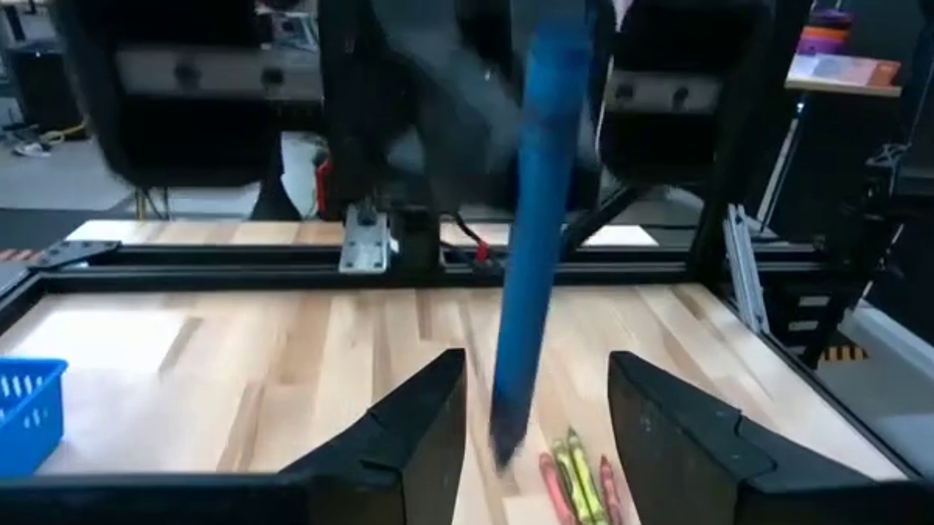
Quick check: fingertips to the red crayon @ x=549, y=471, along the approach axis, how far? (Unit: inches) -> Around 7.6 inches to go.
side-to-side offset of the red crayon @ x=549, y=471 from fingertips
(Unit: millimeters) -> Roughly 28 millimeters to the right.
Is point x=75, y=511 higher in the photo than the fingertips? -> No.
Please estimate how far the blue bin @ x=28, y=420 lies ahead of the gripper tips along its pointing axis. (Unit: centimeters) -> About 16.0 centimeters, forward only.
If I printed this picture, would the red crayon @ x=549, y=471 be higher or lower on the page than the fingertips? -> The red crayon @ x=549, y=471 is lower in the picture.
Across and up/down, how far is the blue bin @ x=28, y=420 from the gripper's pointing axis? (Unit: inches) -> Move the gripper 11.6 inches to the left and 5.0 inches down.
